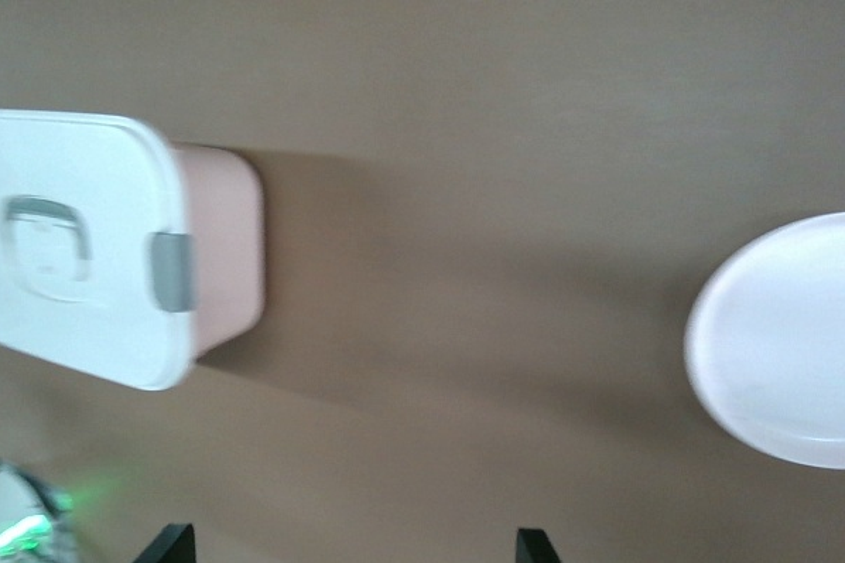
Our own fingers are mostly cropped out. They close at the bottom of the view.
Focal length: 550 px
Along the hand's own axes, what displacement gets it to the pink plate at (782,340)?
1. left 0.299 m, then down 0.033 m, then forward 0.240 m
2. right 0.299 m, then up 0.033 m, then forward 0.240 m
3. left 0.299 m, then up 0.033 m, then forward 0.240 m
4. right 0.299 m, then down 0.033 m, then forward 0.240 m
2.
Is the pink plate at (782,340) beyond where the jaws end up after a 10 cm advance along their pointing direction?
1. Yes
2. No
1.
